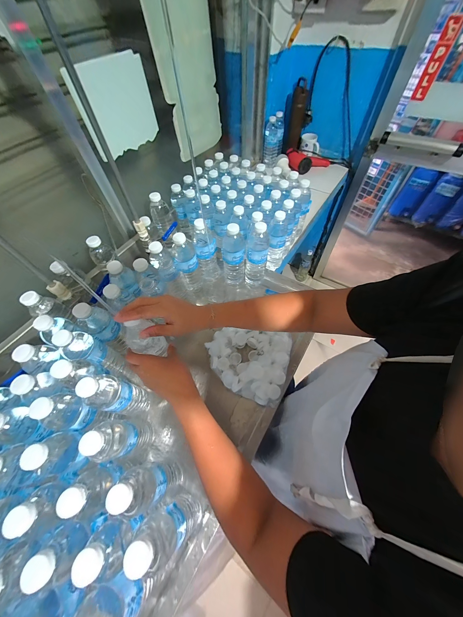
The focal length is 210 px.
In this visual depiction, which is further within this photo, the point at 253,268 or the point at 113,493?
the point at 253,268

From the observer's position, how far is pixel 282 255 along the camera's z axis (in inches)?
30.63

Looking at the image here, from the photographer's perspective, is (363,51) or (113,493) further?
(363,51)

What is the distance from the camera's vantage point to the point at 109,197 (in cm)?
58.6

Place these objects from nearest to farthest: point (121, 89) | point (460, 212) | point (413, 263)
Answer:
point (121, 89) < point (460, 212) < point (413, 263)

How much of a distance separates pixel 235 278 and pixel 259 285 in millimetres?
79

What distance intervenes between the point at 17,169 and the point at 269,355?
0.876 m

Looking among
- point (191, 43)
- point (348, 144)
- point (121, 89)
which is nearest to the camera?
point (121, 89)

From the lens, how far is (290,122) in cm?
109.8

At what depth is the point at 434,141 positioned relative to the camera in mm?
845

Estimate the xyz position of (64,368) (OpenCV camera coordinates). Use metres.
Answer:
(-0.290, 0.105, 0.370)

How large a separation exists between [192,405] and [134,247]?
55.9cm

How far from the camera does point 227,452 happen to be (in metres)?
0.310

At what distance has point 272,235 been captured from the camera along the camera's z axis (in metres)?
0.640

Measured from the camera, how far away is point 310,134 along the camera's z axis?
41.34 inches

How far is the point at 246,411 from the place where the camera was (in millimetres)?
510

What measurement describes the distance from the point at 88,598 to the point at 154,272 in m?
0.518

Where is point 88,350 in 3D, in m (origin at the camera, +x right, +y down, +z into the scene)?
(-0.304, 0.090, 0.452)

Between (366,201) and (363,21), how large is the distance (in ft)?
4.357

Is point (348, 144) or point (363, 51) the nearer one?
point (363, 51)

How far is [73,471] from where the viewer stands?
0.357 m

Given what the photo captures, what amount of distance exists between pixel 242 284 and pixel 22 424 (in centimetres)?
58.2

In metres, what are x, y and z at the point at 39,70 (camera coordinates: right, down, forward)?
(-0.351, -0.434, 0.382)
